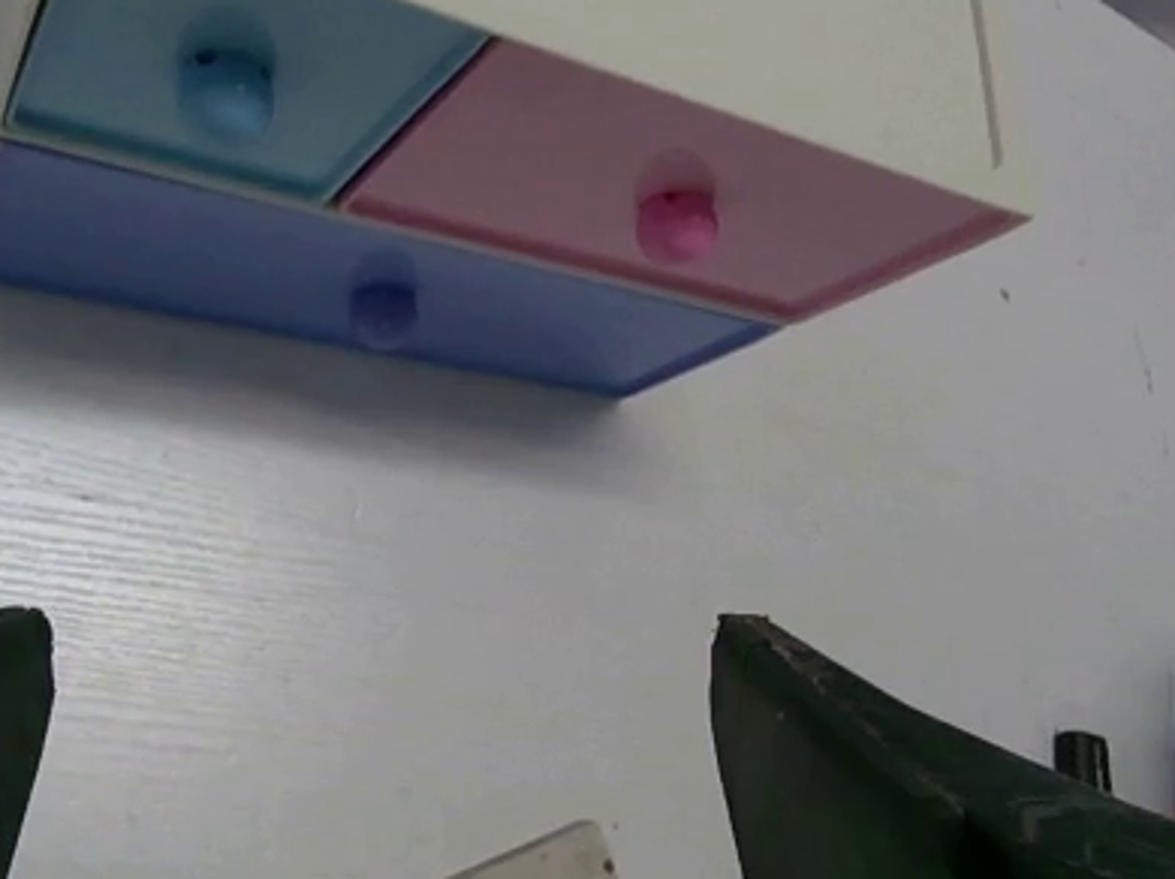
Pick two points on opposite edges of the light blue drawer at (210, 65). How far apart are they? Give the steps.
Physical size: about 7.4 cm
Edge pixels: (45, 6), (397, 132)
Size in the image = sqrt((397 - 45)^2 + (132 - 6)^2) = 374 px
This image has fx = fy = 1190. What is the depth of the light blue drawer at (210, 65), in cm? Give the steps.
Depth = focal length * physical size / size in the image = 1190 * 7.4 / 374 = 23.5 cm
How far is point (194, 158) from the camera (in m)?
0.260
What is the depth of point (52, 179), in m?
0.268
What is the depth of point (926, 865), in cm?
8.5
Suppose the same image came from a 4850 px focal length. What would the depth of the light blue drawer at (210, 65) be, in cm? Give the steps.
Depth = focal length * physical size / size in the image = 4850 * 7.4 / 374 = 96.0 cm
